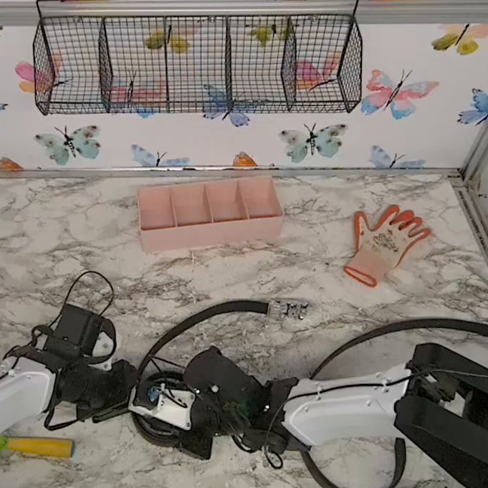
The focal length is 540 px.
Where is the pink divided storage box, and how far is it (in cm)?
(217, 211), 116.5 cm
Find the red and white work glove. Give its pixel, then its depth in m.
(379, 248), 1.089 m
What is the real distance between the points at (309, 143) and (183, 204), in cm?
32.9
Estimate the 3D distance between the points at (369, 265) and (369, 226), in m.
0.09
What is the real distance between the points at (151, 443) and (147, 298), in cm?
27.3
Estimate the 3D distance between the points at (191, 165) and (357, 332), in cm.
53.7
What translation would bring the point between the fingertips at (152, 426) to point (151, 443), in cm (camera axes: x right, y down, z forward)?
-0.2, 2.7, 0.0
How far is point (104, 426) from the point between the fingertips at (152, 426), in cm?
8.1
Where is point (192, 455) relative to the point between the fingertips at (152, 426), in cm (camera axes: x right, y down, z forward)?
6.1, 1.2, -7.8
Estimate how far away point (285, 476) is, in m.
0.83
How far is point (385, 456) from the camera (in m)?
0.84
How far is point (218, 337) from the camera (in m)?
0.97
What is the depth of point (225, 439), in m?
0.86
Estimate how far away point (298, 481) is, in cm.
82.2
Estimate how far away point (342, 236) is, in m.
1.12
